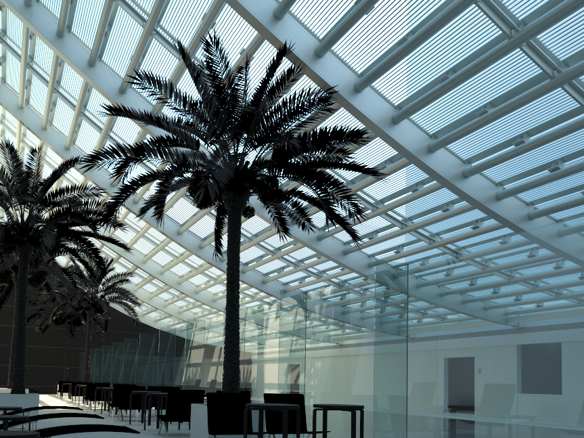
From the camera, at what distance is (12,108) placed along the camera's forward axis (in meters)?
20.7

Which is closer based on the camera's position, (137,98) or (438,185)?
(438,185)

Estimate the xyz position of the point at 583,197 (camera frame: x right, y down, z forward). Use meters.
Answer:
(5.67, -0.38, 12.00)

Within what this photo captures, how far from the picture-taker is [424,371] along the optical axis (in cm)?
717

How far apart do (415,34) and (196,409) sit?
7.07 meters

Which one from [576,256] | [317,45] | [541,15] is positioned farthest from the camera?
[317,45]

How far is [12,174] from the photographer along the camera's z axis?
14402 mm

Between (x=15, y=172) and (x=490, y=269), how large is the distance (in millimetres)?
12079

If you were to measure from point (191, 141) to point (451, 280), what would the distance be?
5.28 meters

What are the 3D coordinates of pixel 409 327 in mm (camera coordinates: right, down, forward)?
(1531, 1389, 7587)

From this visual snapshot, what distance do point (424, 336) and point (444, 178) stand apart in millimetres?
5669

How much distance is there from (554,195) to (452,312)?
706 centimetres

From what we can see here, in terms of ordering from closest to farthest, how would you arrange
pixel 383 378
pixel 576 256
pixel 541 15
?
pixel 576 256
pixel 383 378
pixel 541 15

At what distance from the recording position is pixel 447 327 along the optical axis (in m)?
6.96

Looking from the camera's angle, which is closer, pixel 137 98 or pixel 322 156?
pixel 322 156

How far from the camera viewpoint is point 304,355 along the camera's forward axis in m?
10.0

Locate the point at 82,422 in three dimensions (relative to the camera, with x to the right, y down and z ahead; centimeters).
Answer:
(-493, 471, 1309)

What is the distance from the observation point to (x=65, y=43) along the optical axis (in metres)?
15.8

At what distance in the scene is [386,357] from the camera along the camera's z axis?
24.2 ft

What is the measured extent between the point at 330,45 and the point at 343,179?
4.45 metres

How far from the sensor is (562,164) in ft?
38.4

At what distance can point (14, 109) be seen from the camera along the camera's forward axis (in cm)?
2076
